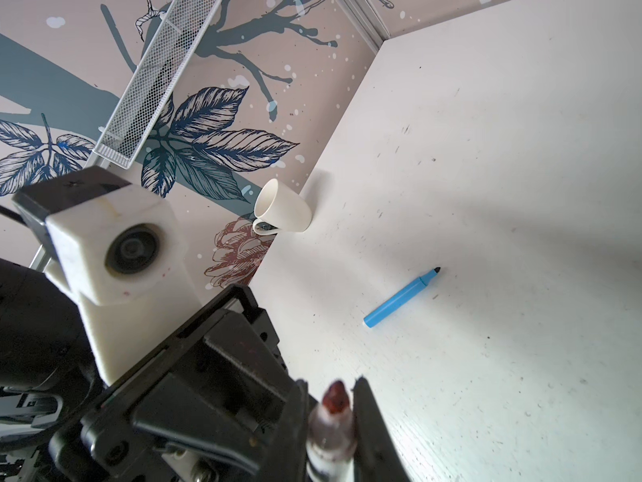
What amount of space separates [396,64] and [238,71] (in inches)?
13.27

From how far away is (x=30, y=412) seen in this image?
0.205 metres

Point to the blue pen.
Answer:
[400,299]

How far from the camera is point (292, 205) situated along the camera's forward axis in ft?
1.782

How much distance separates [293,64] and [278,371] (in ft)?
2.193

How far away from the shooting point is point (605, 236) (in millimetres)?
225

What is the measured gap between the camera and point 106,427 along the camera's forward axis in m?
0.105

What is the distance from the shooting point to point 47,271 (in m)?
0.110

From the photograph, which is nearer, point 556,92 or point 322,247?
point 556,92

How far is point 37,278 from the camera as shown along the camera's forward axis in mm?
158

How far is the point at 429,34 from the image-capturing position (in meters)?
0.515

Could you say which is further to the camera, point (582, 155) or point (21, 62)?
point (21, 62)

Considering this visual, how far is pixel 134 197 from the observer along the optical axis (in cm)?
10.0

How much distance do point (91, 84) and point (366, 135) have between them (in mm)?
508

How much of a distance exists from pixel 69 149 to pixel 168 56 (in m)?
0.242

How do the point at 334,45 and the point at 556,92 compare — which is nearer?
the point at 556,92

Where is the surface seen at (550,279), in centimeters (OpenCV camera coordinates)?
(21.3, 3.3, 24.3)

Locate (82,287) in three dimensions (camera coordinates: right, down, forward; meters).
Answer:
(-0.082, 0.015, 0.096)
